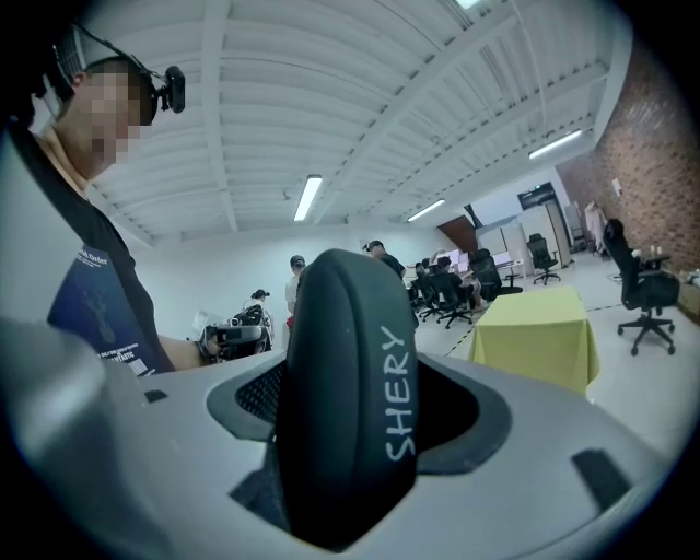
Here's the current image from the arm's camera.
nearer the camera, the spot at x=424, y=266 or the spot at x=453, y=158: spot at x=453, y=158
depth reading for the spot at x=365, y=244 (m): 4.25
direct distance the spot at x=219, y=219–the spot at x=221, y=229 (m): 0.24
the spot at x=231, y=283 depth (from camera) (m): 2.79
